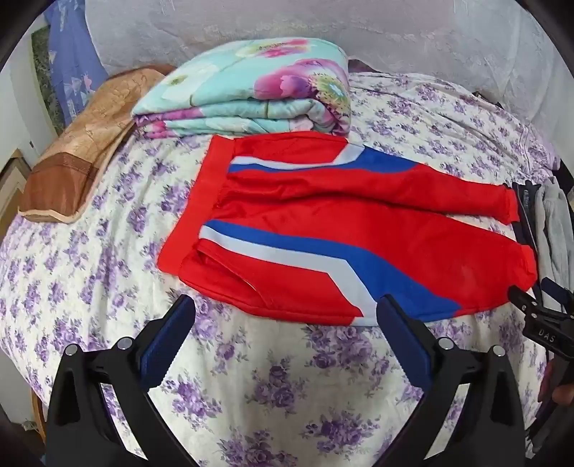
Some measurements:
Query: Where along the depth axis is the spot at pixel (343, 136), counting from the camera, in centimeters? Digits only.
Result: 34.7
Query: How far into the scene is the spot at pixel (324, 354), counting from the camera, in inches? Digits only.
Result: 7.4
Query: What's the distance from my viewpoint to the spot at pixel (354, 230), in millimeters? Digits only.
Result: 261
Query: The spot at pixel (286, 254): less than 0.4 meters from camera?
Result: yes
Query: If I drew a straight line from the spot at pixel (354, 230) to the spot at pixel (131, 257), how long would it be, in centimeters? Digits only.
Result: 28.8
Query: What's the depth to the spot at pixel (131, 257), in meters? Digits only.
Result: 0.237
